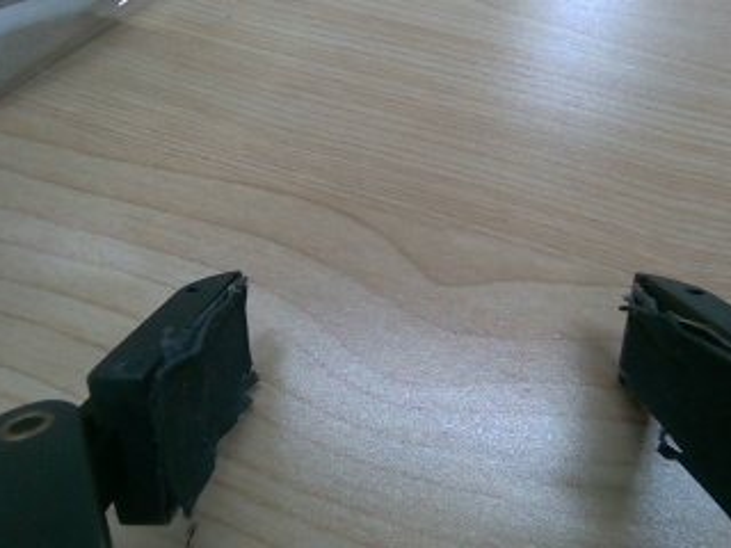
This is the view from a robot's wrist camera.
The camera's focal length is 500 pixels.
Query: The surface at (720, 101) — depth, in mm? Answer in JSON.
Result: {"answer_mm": 139}
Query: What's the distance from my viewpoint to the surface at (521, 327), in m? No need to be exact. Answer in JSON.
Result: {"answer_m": 0.11}
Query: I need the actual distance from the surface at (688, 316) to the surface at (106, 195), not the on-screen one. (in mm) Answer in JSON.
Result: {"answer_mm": 133}
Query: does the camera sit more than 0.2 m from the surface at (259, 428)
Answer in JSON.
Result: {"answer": false}
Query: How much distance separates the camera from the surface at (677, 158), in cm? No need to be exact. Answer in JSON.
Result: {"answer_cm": 13}
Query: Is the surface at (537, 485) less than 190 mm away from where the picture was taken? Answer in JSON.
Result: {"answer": true}
